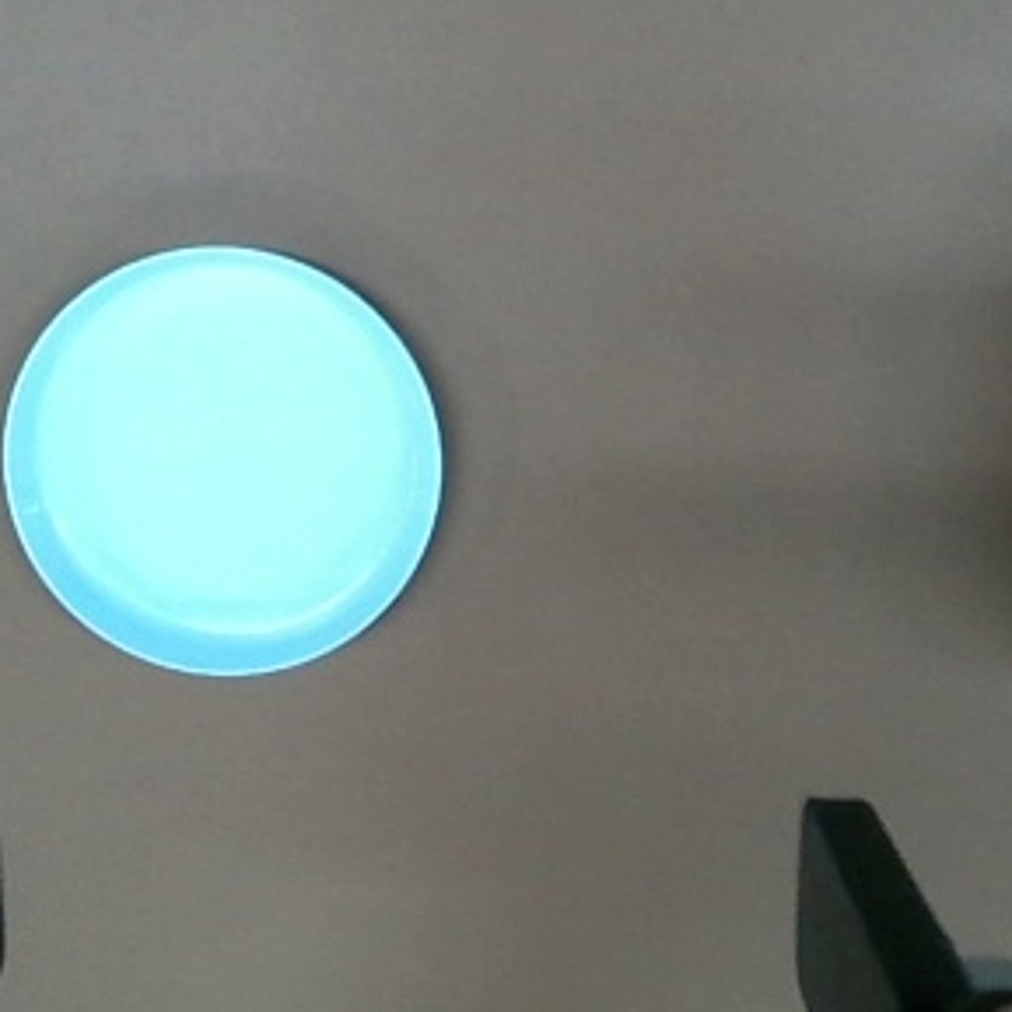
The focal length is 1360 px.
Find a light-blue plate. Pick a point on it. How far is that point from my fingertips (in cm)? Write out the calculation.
Where the fingertips would meet: pixel (398, 875), depth ≈ 16.4 cm
Light-blue plate: pixel (218, 418), depth ≈ 58.8 cm
Forward = object depth − fingertip depth = 58.8 − 16.4 = 42.4 cm
Right of the fingertips ≈ -10.4 cm
Down from the fingertips ≈ -3.8 cm
Total distance = √(forward² + right² + down²) = √(42.4² + (-10.4)² + (-3.8)²) = 43.8 cm
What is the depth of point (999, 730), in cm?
61.3
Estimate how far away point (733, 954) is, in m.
0.628
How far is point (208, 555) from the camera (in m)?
0.596
